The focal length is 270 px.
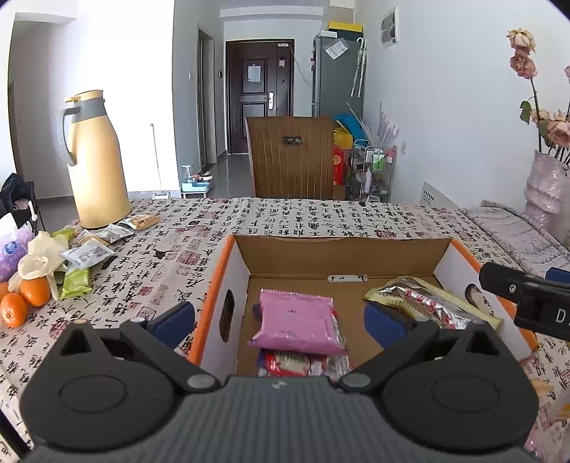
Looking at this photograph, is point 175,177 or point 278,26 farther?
point 278,26

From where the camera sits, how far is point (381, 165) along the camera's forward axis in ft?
5.926

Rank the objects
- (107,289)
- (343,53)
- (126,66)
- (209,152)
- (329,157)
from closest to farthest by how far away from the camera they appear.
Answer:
(107,289), (329,157), (126,66), (343,53), (209,152)

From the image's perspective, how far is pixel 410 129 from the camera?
1.589 m

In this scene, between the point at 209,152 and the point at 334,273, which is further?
the point at 209,152

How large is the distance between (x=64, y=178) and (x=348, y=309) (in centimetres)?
380.3

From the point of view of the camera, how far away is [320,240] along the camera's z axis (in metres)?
0.345

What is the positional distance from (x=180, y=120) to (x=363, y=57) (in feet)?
6.987

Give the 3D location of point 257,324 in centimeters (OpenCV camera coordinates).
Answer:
(-2.7, 10.0, 29.8)

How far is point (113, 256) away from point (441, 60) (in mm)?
1702

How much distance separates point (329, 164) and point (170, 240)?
88.6cm

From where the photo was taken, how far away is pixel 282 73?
3940 mm

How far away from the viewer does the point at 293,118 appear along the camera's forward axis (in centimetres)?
109.0

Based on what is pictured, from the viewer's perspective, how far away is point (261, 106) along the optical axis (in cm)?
423.6

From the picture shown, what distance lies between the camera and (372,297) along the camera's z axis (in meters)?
0.321

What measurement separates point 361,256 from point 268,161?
2.736 ft

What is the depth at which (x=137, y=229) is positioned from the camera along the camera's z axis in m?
0.499

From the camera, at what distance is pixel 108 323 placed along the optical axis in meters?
0.278

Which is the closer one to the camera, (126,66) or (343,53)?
(126,66)

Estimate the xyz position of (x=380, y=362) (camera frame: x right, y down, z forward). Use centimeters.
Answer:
(2.8, 3.5, 6.6)

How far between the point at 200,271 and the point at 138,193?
274.9cm

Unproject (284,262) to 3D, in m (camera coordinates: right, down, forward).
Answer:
(0.006, 0.033, 0.362)

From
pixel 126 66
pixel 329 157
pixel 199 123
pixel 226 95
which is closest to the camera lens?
pixel 329 157
